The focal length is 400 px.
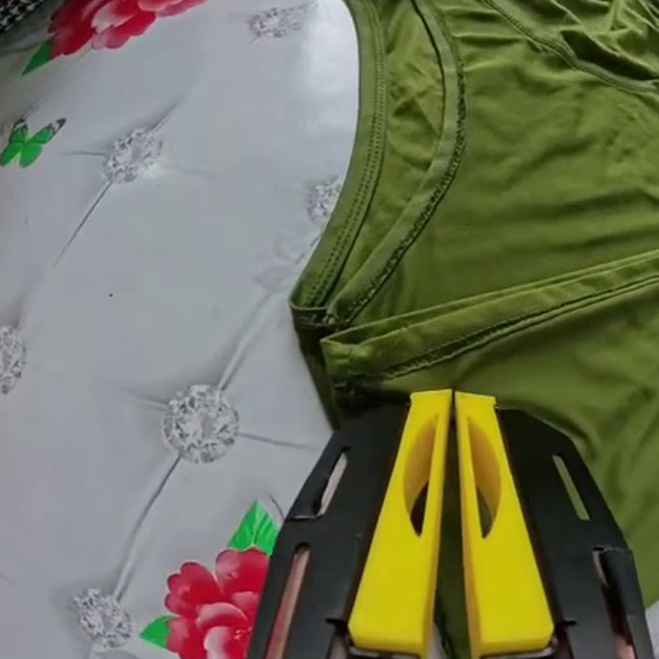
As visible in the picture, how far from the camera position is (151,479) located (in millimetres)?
167

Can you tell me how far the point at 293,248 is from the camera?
7.24 inches

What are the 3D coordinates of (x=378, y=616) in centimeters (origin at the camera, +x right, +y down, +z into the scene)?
(0.5, 4.8, 5.7)

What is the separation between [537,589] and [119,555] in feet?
0.598

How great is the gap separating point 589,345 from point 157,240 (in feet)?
0.696

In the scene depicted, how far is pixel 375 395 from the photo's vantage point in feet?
0.520

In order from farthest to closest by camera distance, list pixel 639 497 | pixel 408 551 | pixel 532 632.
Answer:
pixel 639 497, pixel 408 551, pixel 532 632

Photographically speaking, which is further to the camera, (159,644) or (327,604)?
(159,644)

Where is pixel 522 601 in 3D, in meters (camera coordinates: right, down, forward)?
(0.031, 0.047, 0.052)

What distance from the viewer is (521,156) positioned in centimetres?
18.7

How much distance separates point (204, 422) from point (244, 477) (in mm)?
28

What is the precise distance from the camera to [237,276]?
0.182 metres

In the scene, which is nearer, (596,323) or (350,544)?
(350,544)

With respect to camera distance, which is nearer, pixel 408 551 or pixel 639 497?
pixel 408 551

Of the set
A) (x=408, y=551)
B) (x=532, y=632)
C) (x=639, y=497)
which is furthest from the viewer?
(x=639, y=497)

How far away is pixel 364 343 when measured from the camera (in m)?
0.159

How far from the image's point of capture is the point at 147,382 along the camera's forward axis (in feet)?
0.573

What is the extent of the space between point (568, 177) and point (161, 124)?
0.713 feet

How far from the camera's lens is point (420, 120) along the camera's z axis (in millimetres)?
193

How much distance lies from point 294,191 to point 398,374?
98 mm

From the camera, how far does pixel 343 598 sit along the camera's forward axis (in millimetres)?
61

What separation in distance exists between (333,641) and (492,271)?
164 millimetres

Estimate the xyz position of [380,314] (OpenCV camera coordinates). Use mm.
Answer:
(21, -7, 172)
